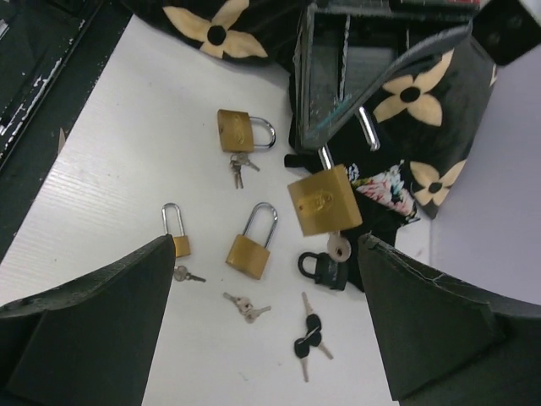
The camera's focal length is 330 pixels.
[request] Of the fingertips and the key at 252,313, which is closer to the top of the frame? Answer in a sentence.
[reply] The fingertips are nearer the top of the frame than the key at 252,313.
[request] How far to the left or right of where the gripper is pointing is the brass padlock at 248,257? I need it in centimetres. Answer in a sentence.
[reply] Compared with the fingertips, the brass padlock at 248,257 sits off to the side by 2.8 centimetres left.
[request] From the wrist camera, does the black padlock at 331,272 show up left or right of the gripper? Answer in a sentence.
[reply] Horizontally, the black padlock at 331,272 is offset from the gripper to the right.
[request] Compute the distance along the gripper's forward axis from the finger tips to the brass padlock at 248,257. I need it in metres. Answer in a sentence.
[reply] The approach depth from the fingertips to the brass padlock at 248,257 is about 0.156 metres.
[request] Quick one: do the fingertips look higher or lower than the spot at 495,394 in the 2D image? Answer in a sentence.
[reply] In the 2D image, the fingertips appear higher than the spot at 495,394.
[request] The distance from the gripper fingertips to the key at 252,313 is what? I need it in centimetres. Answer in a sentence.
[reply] The distance from the fingertips to the key at 252,313 is 34.5 centimetres.
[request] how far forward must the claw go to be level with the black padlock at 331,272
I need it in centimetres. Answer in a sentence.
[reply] The fingertips would draw level with the black padlock at 331,272 after a forward move of 16.6 centimetres.
